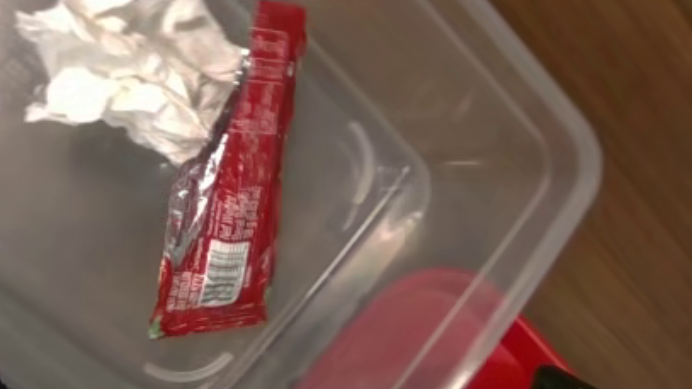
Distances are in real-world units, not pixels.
A straight line from pixel x=527, y=284 to pixel x=106, y=38 would be 15.9 cm long.
Taking pixel x=106, y=38 as the reference, pixel x=334, y=24 is farther away by 4.4 cm.
The camera sees pixel x=308, y=306 at a depth of 25.9 cm.
